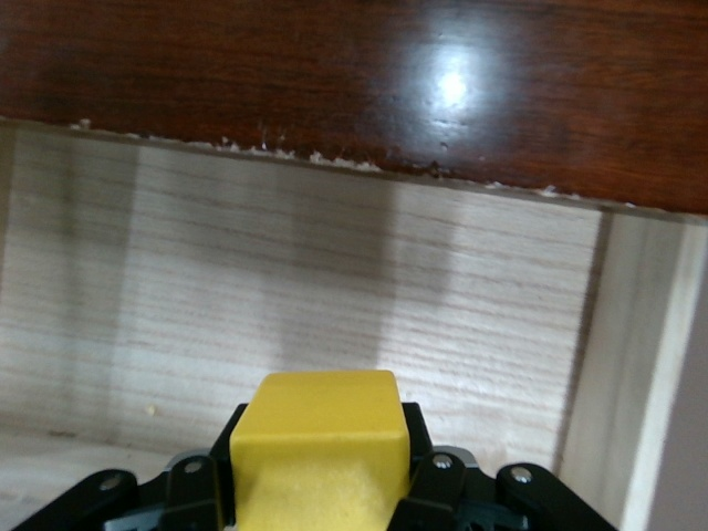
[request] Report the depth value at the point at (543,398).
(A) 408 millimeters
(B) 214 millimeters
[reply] B
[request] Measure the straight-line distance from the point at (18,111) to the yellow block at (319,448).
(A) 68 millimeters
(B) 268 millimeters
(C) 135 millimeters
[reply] C
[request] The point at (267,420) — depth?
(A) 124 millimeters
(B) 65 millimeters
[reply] A
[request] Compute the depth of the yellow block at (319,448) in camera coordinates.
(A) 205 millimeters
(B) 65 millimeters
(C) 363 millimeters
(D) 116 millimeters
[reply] D
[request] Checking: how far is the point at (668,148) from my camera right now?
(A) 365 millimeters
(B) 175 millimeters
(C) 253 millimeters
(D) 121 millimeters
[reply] D
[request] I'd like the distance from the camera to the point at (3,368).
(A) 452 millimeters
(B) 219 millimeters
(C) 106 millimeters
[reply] B
